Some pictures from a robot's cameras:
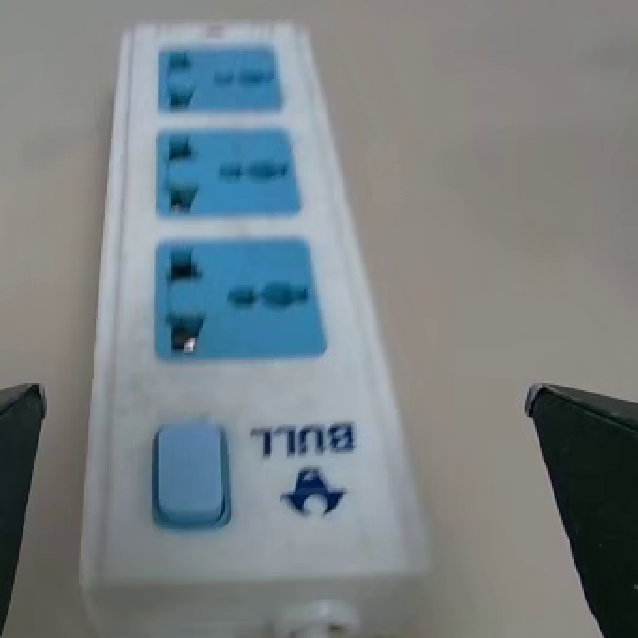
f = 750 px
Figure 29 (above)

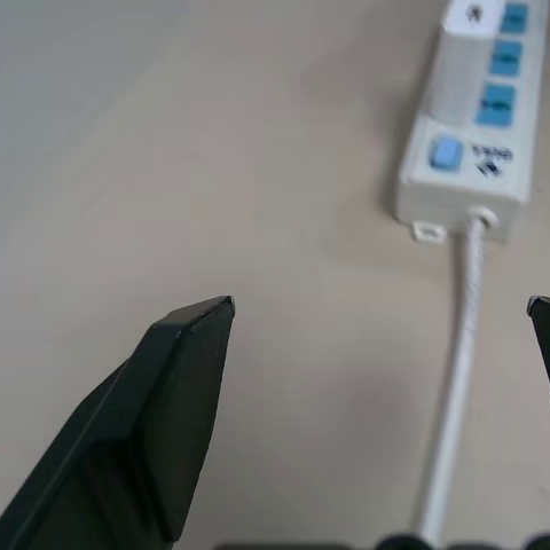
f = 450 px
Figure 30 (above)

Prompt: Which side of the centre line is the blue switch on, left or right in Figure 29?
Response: Left.

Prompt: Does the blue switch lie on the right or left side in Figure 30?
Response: Right.

